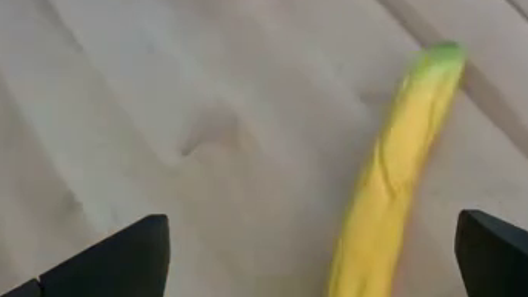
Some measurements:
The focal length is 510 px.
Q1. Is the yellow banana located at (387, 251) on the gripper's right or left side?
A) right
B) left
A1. A

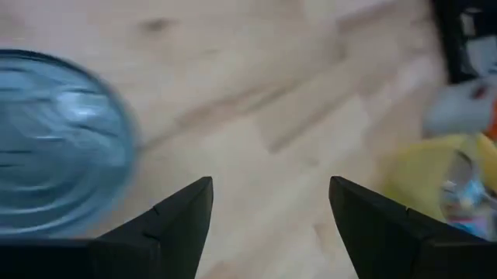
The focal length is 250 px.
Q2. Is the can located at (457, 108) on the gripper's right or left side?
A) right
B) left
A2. A

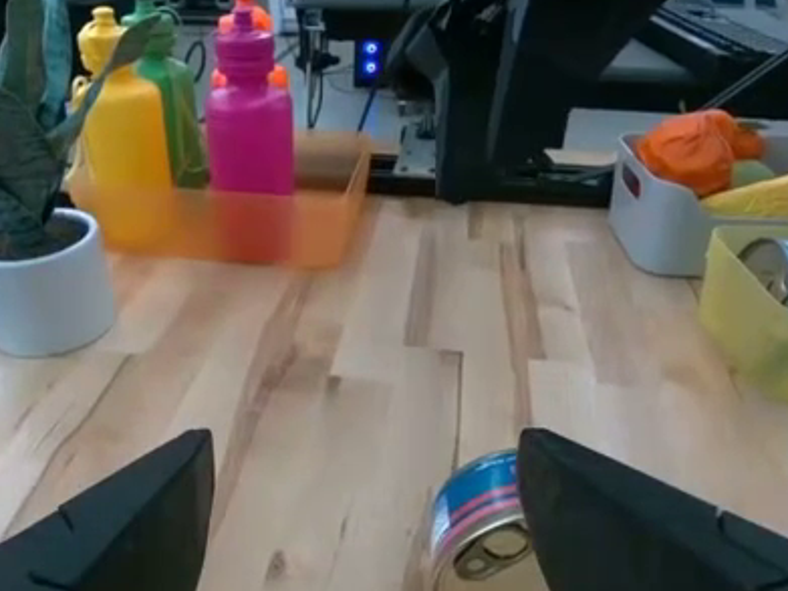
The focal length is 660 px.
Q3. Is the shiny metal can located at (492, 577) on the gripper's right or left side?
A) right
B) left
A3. A

